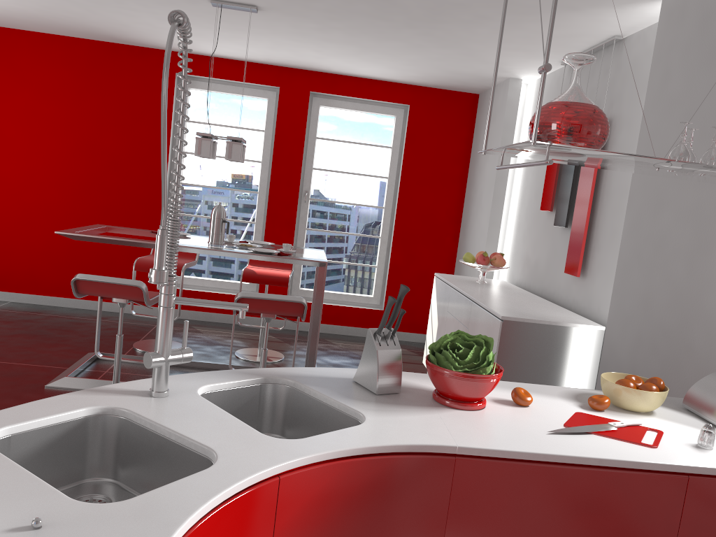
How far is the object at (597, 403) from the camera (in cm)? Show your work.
Edge pixels: (587, 402), (610, 402)
True span ≈ 6.9 cm
Span in the image = 610 - 587 = 23 px
Focal length ≈ 620 px
Distance = focal length · true span / span in the image = 620 · 6.9 / 23 = 186.0 cm
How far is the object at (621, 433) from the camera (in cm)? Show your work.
Edge pixels: (569, 418), (660, 439)
True span ≈ 26.4 cm
Span in the image = √((660 - 569)² + (439 - 418)²) = 93 px
Distance = focal length · true span / span in the image = 620 · 26.4 / 93 = 176.0 cm
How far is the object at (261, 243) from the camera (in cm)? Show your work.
Edge pixels: (242, 242), (275, 244)
True span ≈ 24.5 cm
Span in the image = √((275 - 242)² + (244 - 242)²) = 33 px
Distance = focal length · true span / span in the image = 620 · 24.5 / 33 = 460.3 cm
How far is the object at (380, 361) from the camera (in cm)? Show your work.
Edge pixels: (373, 328), (373, 393)
True span ≈ 19.4 cm
Span in the image = 393 - 328 = 65 px
Distance = focal length · true span / span in the image = 620 · 19.4 / 65 = 185.0 cm
